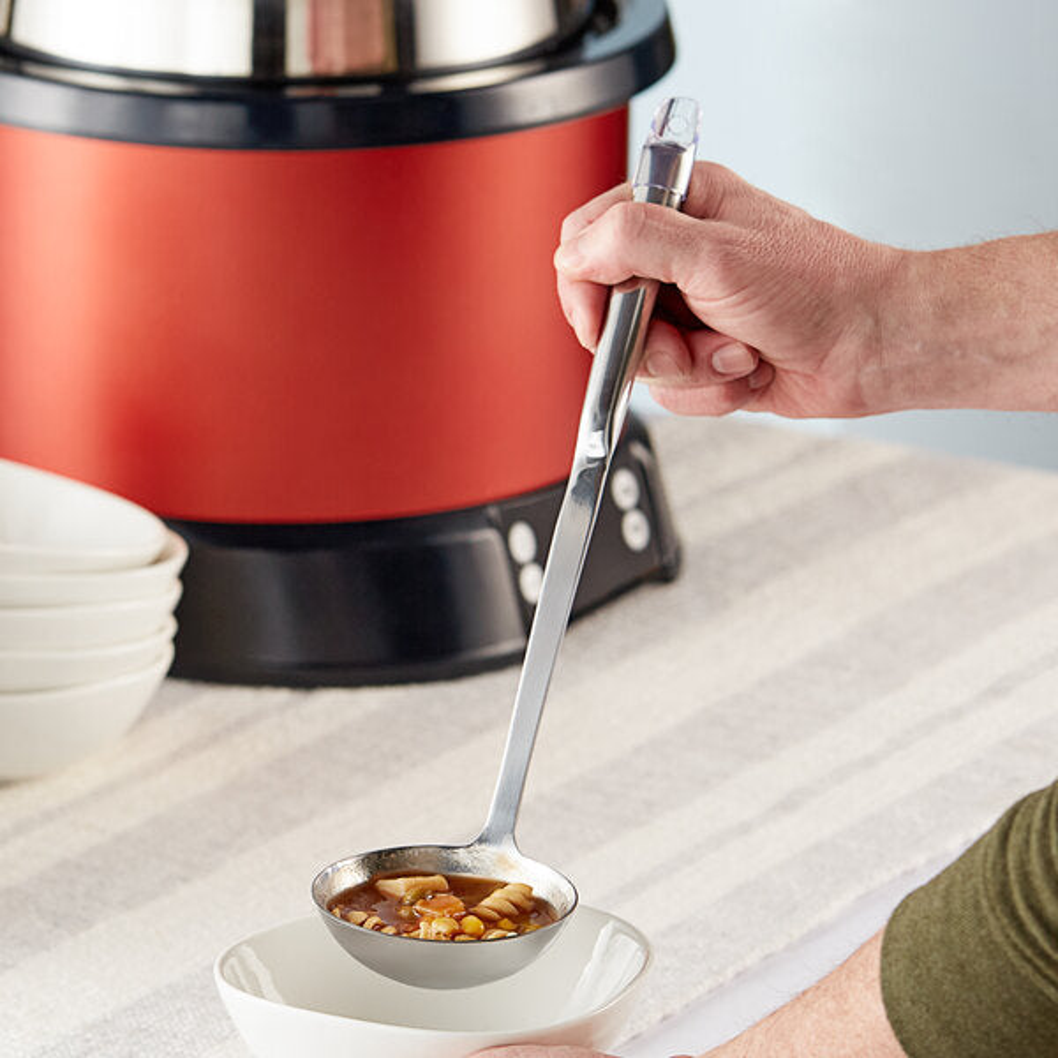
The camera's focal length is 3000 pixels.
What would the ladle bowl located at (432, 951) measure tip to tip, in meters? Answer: 0.08
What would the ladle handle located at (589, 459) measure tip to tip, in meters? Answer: 0.27
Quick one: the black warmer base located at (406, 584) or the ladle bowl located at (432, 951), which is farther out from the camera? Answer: black warmer base
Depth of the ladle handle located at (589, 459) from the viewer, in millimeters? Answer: 1047
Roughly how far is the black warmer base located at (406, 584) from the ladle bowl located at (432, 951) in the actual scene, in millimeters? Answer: 415
